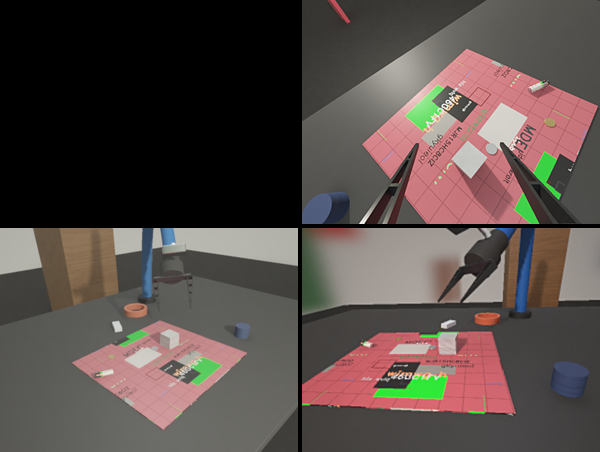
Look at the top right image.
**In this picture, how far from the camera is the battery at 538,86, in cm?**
30.6 cm from the camera.

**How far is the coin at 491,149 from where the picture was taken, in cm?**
It's roughly 26.0 cm from the lens.

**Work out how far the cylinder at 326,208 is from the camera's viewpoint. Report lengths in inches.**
It's about 8.2 in away.

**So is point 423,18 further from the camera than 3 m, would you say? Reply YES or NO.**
NO.

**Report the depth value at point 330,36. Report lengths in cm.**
Close to 179.8 cm.

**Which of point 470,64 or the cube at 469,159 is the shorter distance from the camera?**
It looks like the cube at 469,159 is nearer.

